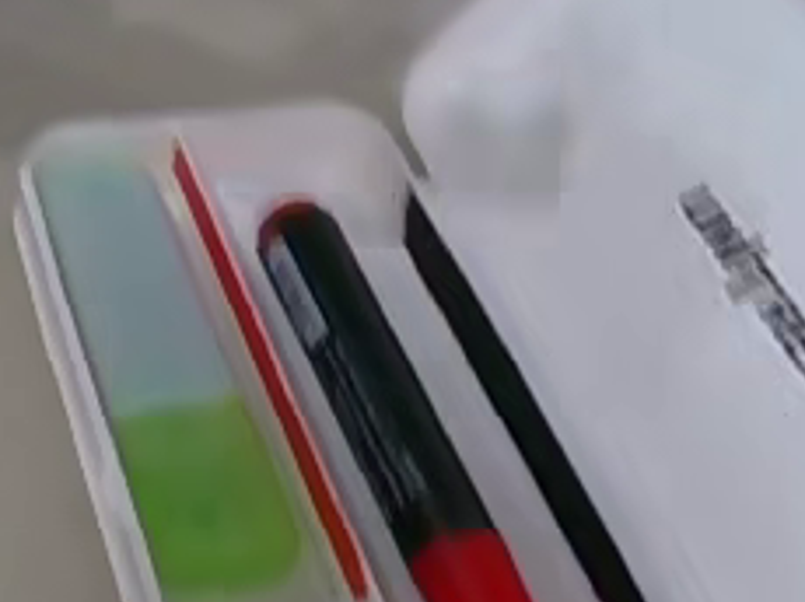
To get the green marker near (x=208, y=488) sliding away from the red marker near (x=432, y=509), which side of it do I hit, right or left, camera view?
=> right
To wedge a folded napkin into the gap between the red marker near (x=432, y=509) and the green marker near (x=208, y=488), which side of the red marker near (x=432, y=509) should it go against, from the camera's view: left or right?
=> left
